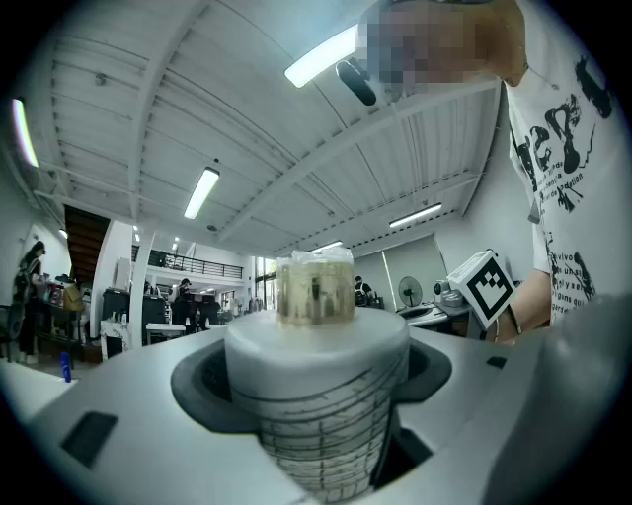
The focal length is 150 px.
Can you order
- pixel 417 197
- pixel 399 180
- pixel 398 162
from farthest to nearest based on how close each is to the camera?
pixel 417 197
pixel 399 180
pixel 398 162

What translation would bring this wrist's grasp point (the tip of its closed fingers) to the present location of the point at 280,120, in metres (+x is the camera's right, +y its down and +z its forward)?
(-0.415, -1.560, 1.267)

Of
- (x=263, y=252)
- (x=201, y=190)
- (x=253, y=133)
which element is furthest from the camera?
(x=263, y=252)

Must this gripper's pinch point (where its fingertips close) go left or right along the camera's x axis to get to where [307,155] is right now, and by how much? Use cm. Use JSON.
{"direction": "left", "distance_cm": 13.0}

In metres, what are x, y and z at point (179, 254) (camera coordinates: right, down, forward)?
(-8.572, 0.251, 7.421)

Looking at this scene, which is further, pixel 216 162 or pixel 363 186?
pixel 363 186

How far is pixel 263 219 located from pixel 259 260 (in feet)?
18.23

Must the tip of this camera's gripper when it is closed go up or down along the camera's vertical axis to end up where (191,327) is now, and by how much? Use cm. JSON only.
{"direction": "down", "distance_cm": 168.3}

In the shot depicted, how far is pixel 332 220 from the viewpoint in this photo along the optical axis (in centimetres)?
366.2

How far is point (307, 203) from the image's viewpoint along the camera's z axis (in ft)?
9.68

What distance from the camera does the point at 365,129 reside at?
1.40m

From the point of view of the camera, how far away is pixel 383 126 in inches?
53.45

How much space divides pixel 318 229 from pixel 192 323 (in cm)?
390.5

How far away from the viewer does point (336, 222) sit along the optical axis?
12.464 ft

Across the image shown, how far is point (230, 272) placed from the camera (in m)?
8.50

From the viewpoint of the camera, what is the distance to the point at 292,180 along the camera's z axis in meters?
2.02

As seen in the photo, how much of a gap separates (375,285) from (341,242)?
8.154 feet

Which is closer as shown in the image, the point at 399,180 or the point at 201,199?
the point at 201,199

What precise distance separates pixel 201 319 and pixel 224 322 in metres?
0.62

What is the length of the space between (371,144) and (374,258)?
4464mm

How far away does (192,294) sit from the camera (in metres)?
2.81

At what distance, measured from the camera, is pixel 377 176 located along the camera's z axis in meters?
2.38

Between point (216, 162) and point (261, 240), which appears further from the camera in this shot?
point (261, 240)

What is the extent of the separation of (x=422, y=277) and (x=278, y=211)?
4.96 metres

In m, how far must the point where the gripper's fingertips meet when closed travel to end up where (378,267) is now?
5.85

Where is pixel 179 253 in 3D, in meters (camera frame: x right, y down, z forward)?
(-8.576, 0.189, 7.426)

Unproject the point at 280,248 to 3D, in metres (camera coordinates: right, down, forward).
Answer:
(-1.210, -0.101, 5.033)
